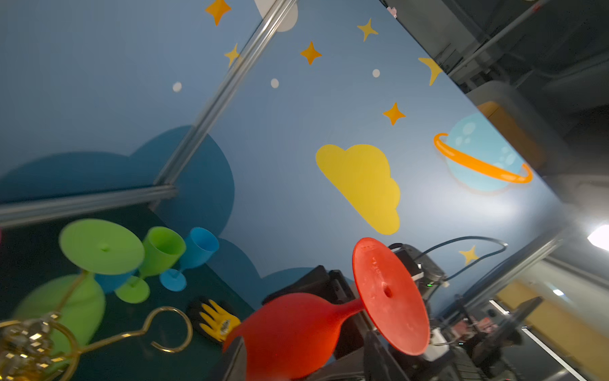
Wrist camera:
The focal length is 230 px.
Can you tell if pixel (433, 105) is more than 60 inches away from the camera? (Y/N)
N.

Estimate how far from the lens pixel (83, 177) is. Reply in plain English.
Along the camera's viewing axis, pixel (83, 177) is 21.9 inches out.

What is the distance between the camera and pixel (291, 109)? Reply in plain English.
The scene depth at pixel (291, 109) is 29.5 inches.

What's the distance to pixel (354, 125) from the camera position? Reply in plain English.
Seen from the camera, pixel (354, 125) lies at a depth of 28.8 inches.

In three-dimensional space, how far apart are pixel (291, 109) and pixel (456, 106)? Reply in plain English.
Going straight from pixel (291, 109) to pixel (456, 106) covers 19.2 inches.

